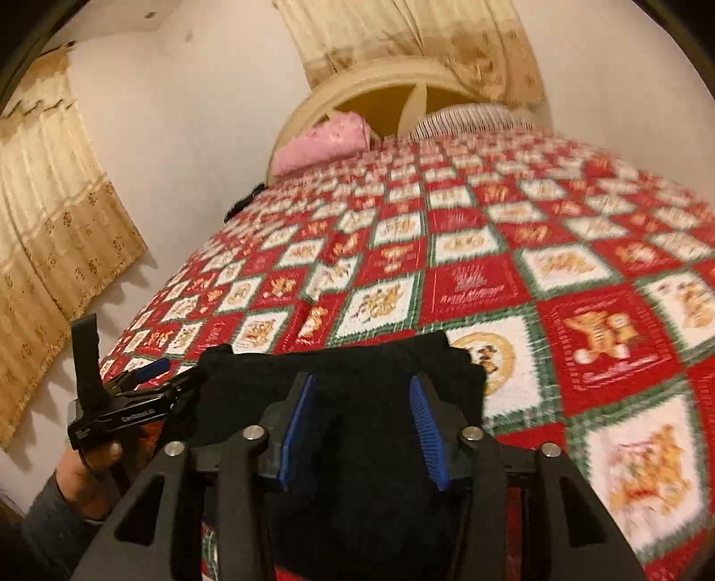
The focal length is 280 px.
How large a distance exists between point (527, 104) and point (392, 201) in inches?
59.74

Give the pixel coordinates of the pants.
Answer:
(349, 371)

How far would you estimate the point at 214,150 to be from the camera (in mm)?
1707

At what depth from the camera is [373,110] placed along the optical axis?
1.381 m

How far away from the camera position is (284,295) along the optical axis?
37.9cm

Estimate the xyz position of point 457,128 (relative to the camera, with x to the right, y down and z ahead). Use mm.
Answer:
(495, -922, 1121)

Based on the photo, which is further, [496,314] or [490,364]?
[496,314]

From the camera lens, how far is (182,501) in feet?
0.155

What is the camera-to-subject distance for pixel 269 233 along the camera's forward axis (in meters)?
0.615

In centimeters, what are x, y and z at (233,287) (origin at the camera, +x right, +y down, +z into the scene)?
(-23.4, -3.9, 46.5)

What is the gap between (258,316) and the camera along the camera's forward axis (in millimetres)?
361

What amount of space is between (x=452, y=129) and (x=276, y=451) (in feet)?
4.991

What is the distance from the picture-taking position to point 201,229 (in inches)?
69.88

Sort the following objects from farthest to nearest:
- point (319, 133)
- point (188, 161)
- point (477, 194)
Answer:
point (188, 161), point (319, 133), point (477, 194)

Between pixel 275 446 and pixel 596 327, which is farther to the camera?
pixel 596 327

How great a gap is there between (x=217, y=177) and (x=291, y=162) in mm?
1000

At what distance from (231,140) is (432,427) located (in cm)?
229.5

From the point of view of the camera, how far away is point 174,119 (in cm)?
138.8
